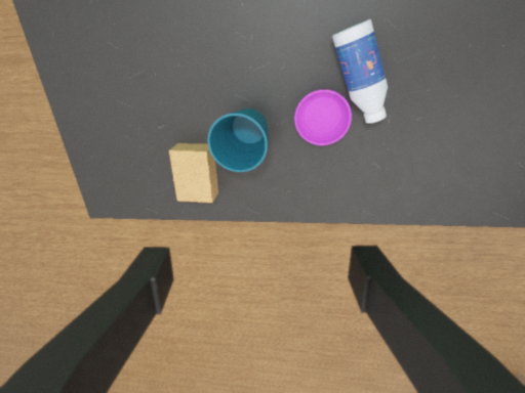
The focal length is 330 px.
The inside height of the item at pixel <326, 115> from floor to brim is 1.8 centimeters.
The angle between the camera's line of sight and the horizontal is 61°.
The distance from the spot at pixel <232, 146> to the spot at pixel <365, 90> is 22.2 centimeters.
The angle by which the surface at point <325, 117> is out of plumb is 90°.
